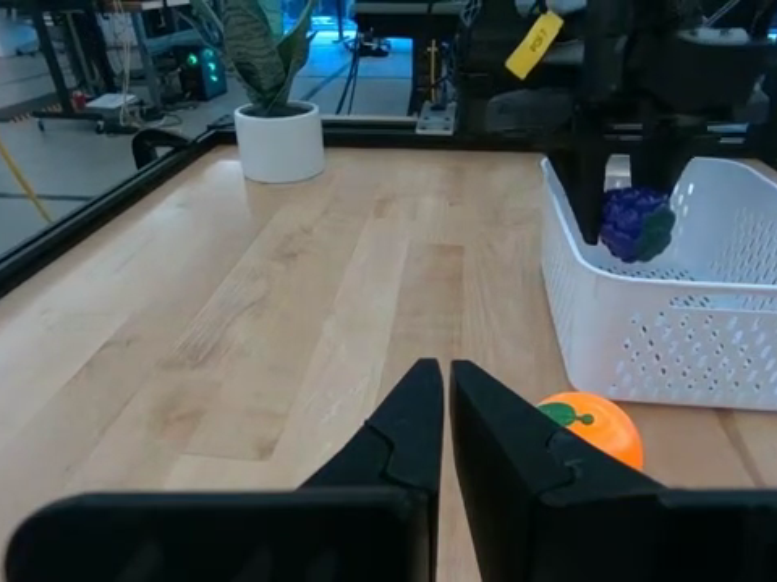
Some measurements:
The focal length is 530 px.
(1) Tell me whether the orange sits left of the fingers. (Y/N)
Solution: N
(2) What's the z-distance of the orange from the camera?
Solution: 23.1 cm
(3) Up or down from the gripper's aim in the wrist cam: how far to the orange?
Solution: 7.2 cm down
